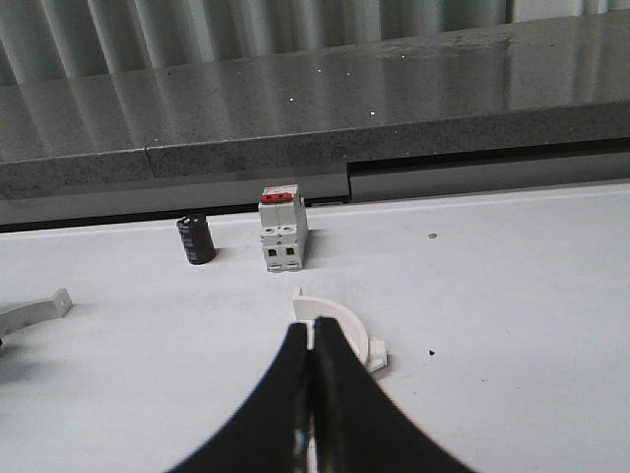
The distance from the camera to point <64, 50> comes out to 109.6 cm.
Point <32, 415> appears at a camera distance of 35.5 cm.
The estimated depth of point <23, 322> from the camera is 45.0 cm.
The depth at point <204, 367> is 37.5 cm.
Relative to the camera, point <251, 179> sits at a depth of 57.8 cm.
Depth-wise, point <227, 18> exceeds point <462, 192> by 49.0 cm.
The Euclidean distance from point <227, 18> to point <462, 192> measures 73.4 cm.
